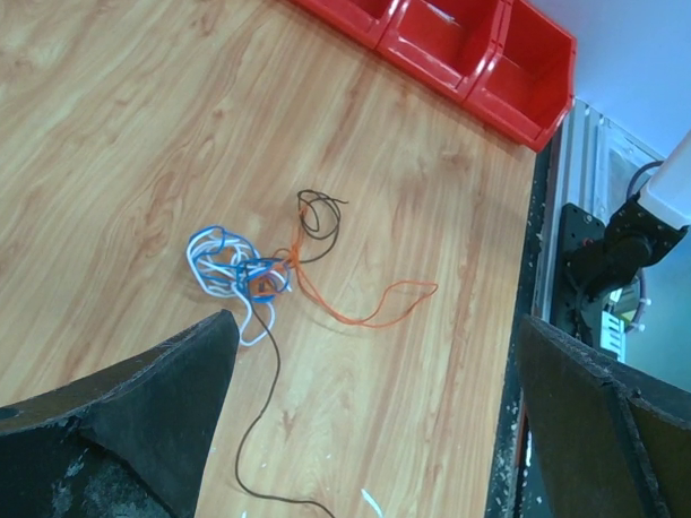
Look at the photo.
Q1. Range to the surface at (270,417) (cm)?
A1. Maybe 40 centimetres.

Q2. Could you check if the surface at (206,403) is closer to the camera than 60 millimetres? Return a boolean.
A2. False

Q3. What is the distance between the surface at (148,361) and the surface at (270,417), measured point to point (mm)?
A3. It's about 311 millimetres.

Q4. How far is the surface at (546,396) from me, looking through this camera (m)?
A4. Its depth is about 0.12 metres.

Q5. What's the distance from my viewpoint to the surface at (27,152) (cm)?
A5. I'd say 40 centimetres.

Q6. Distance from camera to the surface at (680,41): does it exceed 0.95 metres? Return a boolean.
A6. False

